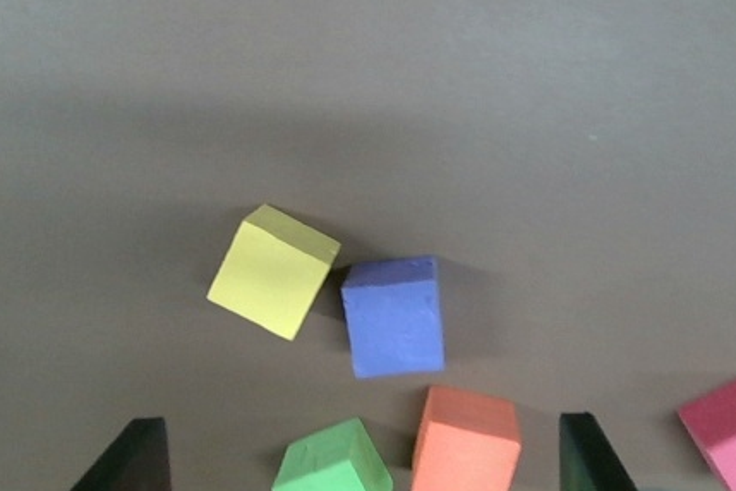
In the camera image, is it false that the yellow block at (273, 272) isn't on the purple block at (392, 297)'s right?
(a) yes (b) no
b
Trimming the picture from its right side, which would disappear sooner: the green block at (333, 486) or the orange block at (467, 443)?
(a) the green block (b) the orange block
b
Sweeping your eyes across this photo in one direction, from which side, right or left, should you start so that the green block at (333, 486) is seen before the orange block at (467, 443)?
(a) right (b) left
b
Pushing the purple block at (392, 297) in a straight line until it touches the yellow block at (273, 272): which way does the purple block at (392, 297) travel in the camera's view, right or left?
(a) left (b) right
a
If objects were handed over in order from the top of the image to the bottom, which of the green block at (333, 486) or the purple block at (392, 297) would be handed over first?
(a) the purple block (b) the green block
a
